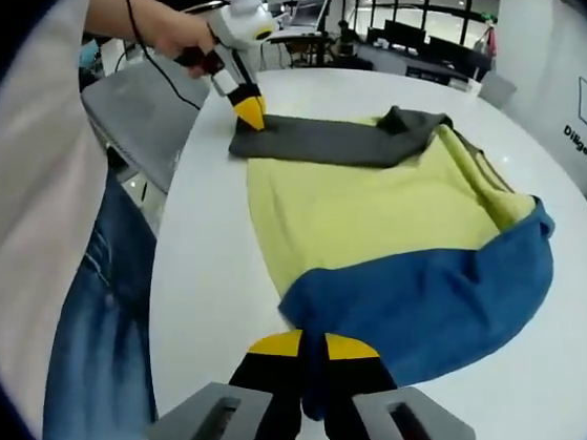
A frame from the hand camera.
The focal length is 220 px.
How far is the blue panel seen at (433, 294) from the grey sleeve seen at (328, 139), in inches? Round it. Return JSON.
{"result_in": 8}
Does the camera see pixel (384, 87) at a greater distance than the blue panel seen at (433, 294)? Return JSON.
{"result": true}
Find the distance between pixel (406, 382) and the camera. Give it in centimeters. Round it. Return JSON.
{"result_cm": 9}
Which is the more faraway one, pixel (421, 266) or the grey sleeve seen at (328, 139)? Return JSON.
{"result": "grey sleeve seen at (328, 139)"}
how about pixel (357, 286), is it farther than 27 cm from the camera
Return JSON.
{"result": false}
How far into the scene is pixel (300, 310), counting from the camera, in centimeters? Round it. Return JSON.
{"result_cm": 13}
